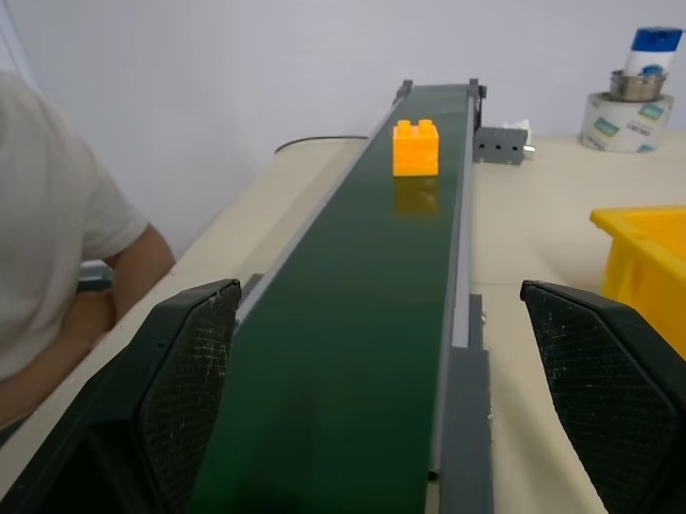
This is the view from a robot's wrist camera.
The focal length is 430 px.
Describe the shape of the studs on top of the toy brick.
Round, short cylinders
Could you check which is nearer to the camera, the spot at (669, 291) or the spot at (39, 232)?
Going with the spot at (669, 291).
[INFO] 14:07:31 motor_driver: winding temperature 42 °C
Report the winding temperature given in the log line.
The winding temperature is 42 °C.
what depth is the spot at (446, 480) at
It's about 11 centimeters away.
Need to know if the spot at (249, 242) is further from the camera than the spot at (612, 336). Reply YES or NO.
YES.
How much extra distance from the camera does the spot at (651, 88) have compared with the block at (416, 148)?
By about 19 centimeters.
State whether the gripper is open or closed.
Open
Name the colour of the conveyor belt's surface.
Dark green
